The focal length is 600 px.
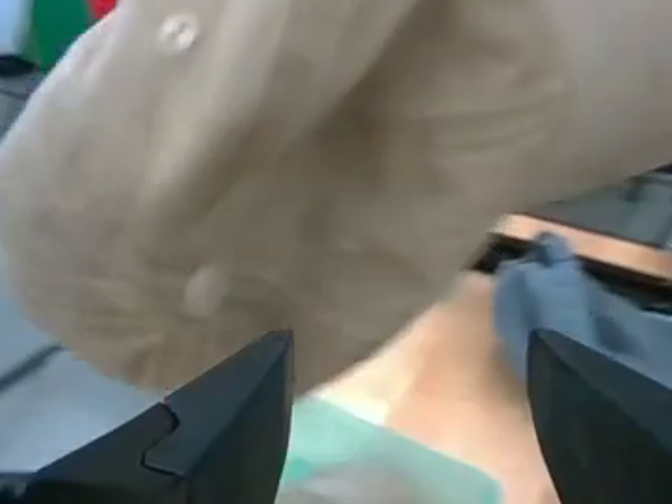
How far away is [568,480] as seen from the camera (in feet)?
0.286

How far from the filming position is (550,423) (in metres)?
0.093

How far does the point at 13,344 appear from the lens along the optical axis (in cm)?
204.8

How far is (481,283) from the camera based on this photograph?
73.5 centimetres

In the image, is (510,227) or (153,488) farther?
(510,227)

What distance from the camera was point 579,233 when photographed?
0.831 metres

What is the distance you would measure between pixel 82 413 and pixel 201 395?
1888 millimetres

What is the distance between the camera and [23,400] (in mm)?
1813

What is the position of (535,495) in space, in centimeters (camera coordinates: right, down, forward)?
(15.5, 19.0, 46.1)

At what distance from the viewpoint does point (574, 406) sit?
0.084m

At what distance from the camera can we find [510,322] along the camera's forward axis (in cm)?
57.1

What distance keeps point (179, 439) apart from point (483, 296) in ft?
2.199

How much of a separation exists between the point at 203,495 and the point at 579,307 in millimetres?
514

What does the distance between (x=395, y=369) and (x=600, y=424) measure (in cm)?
52.6

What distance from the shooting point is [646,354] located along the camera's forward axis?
1.608 feet

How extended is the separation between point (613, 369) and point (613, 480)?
16mm

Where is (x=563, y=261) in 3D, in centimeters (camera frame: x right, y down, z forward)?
(21.5, 0.9, 56.1)

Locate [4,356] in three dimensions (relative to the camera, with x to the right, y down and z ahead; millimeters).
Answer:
(-1074, 339, 1988)

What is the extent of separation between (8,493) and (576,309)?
21.02 inches
